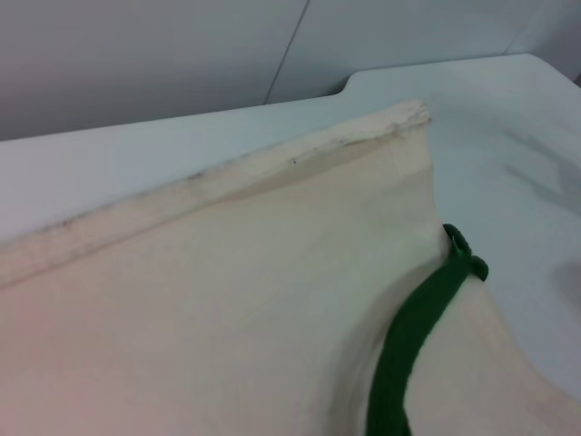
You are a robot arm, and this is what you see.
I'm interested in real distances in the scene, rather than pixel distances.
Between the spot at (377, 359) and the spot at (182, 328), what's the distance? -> Roughly 104 mm.
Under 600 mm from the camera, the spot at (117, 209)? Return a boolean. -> True
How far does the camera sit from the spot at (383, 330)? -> Roughly 301 mm.
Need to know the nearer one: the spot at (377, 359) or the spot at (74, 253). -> The spot at (74, 253).
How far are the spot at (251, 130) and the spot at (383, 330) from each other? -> Roughly 156 mm.
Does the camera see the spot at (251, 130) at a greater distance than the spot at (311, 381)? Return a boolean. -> True
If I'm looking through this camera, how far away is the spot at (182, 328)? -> Roughly 249 mm.
